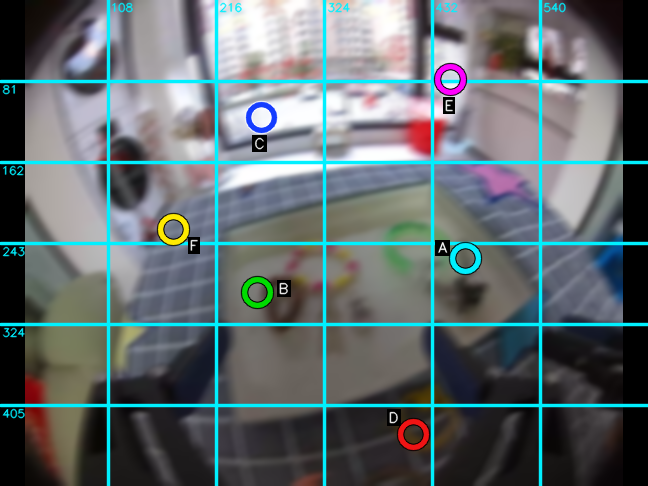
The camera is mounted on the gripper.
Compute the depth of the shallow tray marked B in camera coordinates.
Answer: around 9.0 inches
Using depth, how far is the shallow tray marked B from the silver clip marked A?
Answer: around 9.1 inches
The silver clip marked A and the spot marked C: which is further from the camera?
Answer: the spot marked C
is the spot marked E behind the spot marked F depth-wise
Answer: yes
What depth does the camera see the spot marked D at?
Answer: around 5.1 inches
